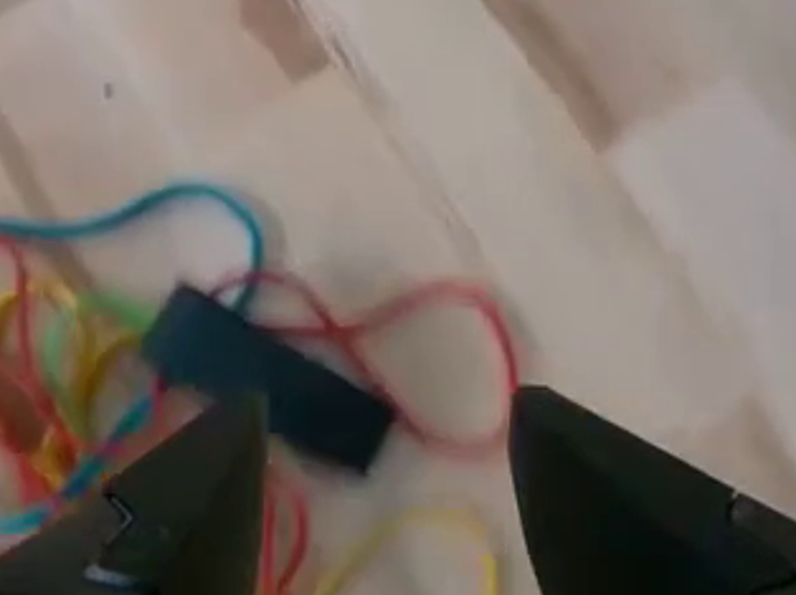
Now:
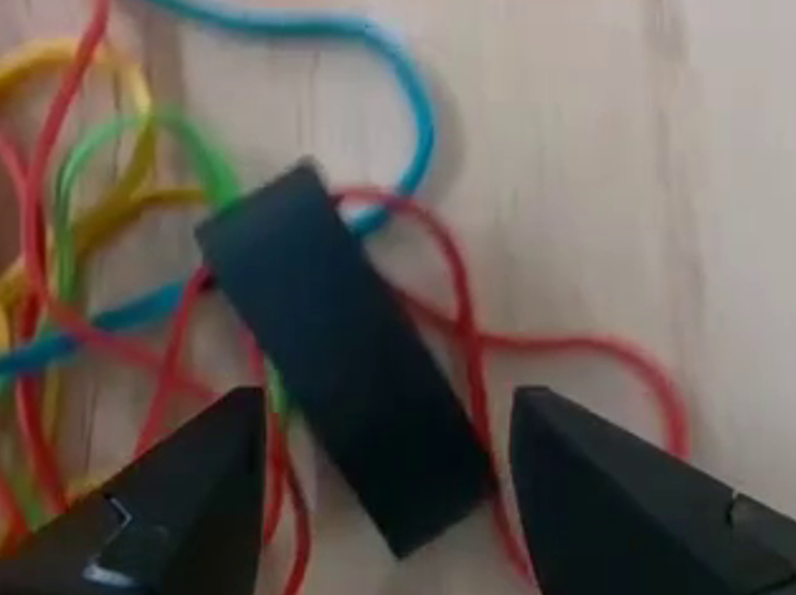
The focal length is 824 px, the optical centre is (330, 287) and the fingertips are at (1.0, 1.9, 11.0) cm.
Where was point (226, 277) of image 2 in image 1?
[172, 368]
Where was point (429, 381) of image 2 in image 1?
[325, 377]
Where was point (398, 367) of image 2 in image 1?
[300, 377]
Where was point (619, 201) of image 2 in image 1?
[391, 203]
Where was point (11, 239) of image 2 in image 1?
[34, 421]
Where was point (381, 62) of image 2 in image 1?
[202, 198]
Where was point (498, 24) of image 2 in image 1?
[263, 138]
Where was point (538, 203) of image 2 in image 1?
[342, 229]
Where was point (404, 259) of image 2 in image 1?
[273, 308]
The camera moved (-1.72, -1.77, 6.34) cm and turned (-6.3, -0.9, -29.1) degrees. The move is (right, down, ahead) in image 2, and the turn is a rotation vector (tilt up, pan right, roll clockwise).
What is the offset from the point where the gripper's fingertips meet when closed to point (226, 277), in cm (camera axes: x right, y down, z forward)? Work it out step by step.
Same point in image 1: (172, 368)
Lens distortion: small
With the camera's turn undone = (172, 368) rotated by (6.3, 0.9, 29.1) degrees = (188, 197)
Shift in y = 197 - 277 = -80 px
Pixels from centre = 197 - 287 = -90 px
Depth = (focal length · move down - pixels from centre · move ahead) / shift = (824 · (-1.77) - (-90) · 6.34) / (-80) = (-1458.48 - (-570.6)) / (-80) = -887.88 / (-80) = 11.1 cm
Right of the camera = (x - centre x) · depth / focal length = (226 - 330) · 11.1 / 824 = -1.4 cm
Down from the camera = (y - centre y) · depth / focal length = (277 - 287) · 11.1 / 824 = -0.1 cm
Offset = (right, down, depth) - fingertips = (-1.4, -0.1, 11.1) - (1.0, 1.9, 11.0) = (-2.4, -2.0, 0.1) cm
If I closed now, would that point be between the fingertips? no
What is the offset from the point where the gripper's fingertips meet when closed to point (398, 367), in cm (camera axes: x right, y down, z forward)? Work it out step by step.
Same point in image 1: (300, 377)
Lens distortion: small
With the camera's turn undone = (300, 377) rotated by (6.3, 0.9, 29.1) degrees = (295, 267)
Shift in x = 295 - 398 = -103 px
Pixels from centre = 295 - 330 = -35 px
Depth = (focal length · move right - pixels from centre · move ahead) / shift = (824 · (-1.72) - (-35) · 6.34) / (-103) = (-1417.28 - (-221.9)) / (-103) = -1195.38 / (-103) = 11.6 cm
Right of the camera = (x - centre x) · depth / focal length = (398 - 330) · 11.6 / 824 = 1.0 cm
Down from the camera = (y - centre y) · depth / focal length = (367 - 287) · 11.6 / 824 = 1.1 cm
Offset = (right, down, depth) - fingertips = (1.0, 1.1, 11.6) - (1.0, 1.9, 11.0) = (0.0, -0.8, 0.6) cm
If I closed now, would that point be between the fingertips? maybe
